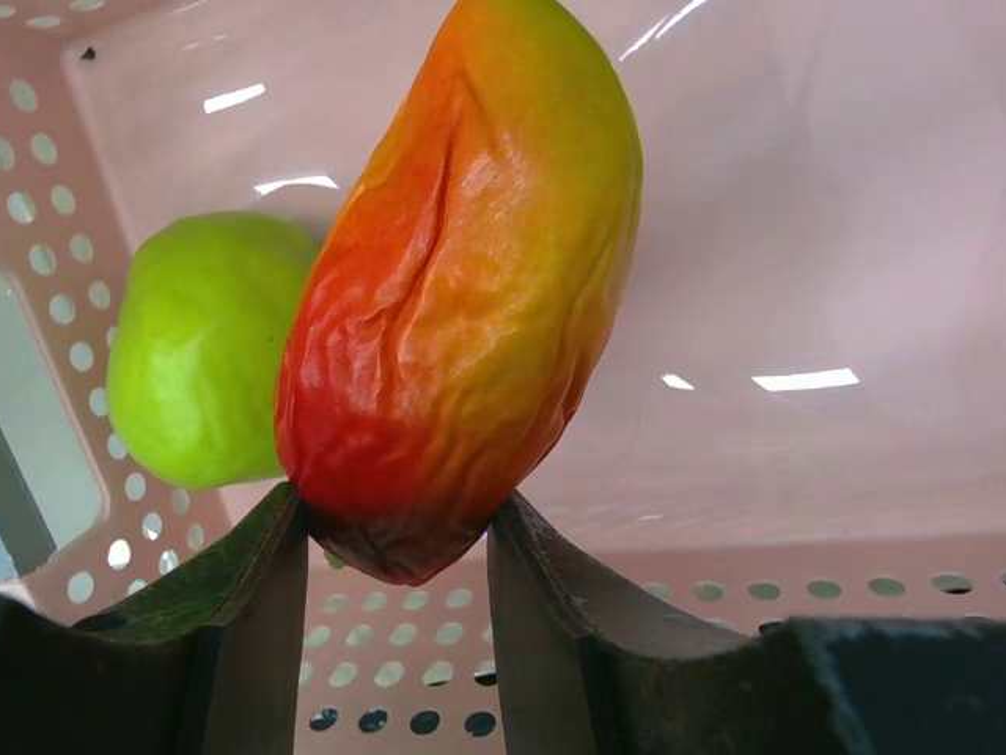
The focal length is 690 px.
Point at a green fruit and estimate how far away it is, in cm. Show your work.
Position in the image: (220, 266)
Edge pixels: (183, 487), (228, 210)
Apparent span = sqrt((228 - 183)^2 + (487 - 210)^2) = 281 px
True span: about 7.1 cm
Distance = focal length * true span / apparent span = 690 * 7.1 / 281 = 17.4 cm
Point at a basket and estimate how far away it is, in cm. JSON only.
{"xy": [804, 464], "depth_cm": 19.3}
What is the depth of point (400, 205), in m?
0.103
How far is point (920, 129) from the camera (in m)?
0.158
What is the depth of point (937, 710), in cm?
3.1
